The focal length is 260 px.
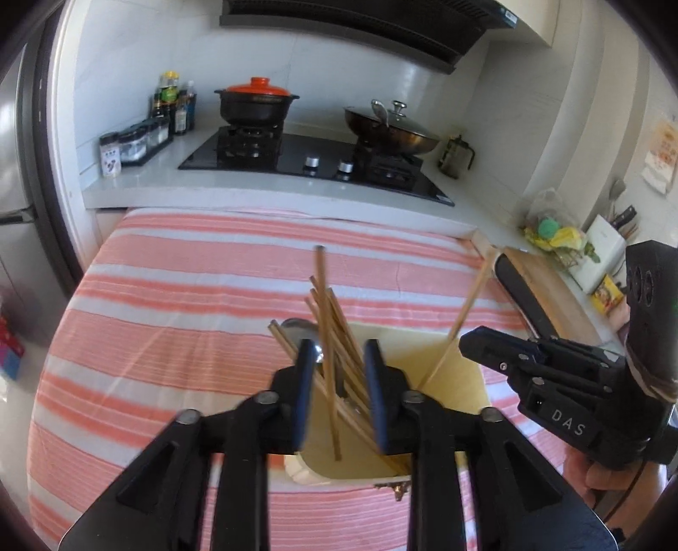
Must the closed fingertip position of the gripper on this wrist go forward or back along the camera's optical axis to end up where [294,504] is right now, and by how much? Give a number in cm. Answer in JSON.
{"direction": "forward", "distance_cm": 5.2}

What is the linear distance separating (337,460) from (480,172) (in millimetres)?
1074

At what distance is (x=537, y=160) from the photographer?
597 mm

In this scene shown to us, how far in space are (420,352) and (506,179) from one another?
853 millimetres

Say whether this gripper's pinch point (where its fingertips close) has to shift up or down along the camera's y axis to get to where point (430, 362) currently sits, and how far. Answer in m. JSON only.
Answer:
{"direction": "down", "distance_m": 0.043}

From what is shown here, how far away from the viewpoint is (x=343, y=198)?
0.54m

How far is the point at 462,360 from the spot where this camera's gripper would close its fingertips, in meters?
0.15

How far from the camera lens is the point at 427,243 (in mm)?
593

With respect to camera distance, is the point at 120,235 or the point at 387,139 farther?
the point at 387,139

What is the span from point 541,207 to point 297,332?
891 millimetres

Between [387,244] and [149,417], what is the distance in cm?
51.2

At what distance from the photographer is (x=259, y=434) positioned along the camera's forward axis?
65 mm

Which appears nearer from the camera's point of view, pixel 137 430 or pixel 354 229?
pixel 137 430

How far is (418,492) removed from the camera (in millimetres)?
46

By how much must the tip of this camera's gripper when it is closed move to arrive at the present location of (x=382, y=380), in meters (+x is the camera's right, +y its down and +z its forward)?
(0.018, 0.004, -0.036)

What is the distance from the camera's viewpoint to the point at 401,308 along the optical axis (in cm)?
41.1

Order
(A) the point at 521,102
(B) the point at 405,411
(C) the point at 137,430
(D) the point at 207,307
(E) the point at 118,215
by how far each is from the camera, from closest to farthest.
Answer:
(B) the point at 405,411 → (C) the point at 137,430 → (D) the point at 207,307 → (E) the point at 118,215 → (A) the point at 521,102

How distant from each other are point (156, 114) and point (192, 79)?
0.727 feet

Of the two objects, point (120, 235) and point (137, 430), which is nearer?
point (137, 430)

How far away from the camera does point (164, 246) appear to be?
0.38 m

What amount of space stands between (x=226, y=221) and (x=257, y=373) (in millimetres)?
319

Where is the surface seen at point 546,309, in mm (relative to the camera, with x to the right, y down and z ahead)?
(435, 60, 412)

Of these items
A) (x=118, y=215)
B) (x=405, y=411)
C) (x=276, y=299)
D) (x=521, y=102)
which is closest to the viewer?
(x=405, y=411)

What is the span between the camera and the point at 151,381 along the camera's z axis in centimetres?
22.8

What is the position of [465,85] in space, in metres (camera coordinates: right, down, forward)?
(0.565, -0.854, 0.804)

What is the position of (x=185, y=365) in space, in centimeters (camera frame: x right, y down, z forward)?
(-17.6, 9.9, 25.7)

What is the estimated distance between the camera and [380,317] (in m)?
0.39
